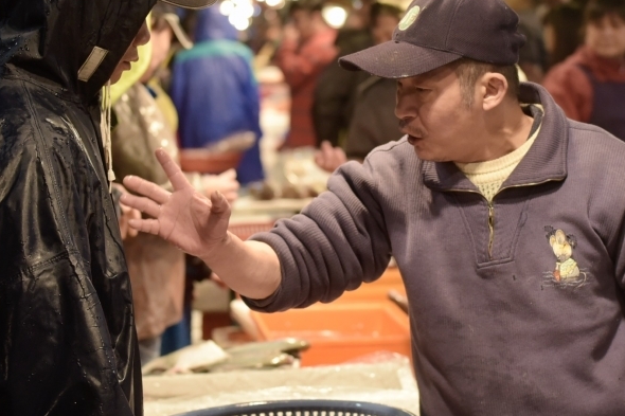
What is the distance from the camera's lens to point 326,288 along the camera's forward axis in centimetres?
294

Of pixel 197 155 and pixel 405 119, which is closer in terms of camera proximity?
pixel 405 119

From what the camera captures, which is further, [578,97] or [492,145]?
[578,97]

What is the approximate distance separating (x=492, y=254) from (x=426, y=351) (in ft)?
1.00

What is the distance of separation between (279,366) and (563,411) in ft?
5.27

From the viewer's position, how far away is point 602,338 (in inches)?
103

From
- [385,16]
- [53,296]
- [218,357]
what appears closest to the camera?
[53,296]

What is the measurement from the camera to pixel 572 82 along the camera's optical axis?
6.81 m

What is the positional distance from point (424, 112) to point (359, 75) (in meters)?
4.71

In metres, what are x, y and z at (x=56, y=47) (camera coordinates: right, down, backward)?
(-0.47, -0.30, -2.14)

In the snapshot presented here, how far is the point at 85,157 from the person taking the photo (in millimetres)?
2120

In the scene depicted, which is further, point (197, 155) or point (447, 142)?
point (197, 155)

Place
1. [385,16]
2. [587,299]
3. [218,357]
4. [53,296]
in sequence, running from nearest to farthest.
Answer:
[53,296] → [587,299] → [218,357] → [385,16]

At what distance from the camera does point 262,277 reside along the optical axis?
277cm

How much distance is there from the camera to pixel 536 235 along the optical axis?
2.64 meters

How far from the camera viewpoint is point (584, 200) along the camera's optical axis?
265 centimetres

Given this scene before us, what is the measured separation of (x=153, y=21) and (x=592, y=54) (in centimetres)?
290

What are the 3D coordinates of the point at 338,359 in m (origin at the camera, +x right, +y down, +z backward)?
(0.10, 0.57, -4.35)

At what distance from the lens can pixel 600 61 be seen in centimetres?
677

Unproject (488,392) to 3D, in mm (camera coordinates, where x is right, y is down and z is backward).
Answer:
(409, 428, -2642)

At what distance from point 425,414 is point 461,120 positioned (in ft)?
2.40

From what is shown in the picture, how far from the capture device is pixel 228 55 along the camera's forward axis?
926 cm

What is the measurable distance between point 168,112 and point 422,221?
3.05 meters
